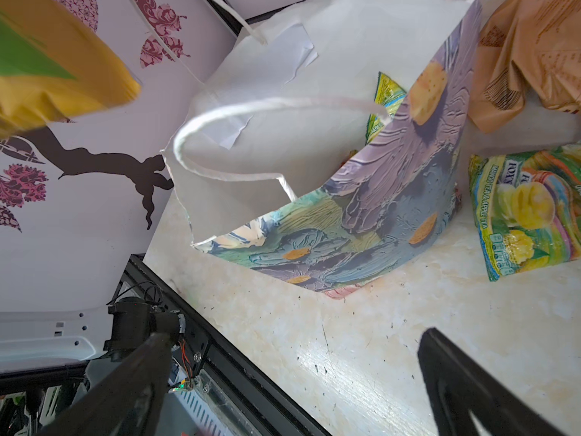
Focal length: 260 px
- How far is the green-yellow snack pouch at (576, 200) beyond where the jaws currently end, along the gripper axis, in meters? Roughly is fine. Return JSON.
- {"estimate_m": 0.14}
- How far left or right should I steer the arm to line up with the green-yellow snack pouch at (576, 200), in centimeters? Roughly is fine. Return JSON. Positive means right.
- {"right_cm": 26}
